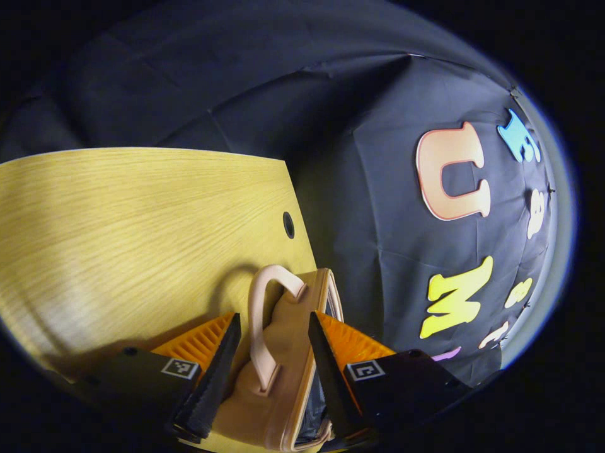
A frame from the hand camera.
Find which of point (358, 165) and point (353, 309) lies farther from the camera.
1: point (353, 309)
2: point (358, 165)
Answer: 1
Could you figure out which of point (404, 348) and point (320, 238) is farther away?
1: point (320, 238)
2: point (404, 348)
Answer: 2
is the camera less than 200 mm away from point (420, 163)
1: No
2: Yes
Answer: 1
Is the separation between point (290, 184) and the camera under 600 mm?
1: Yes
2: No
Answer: 1
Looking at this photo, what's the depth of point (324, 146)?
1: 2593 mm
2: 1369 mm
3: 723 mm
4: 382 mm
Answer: 4
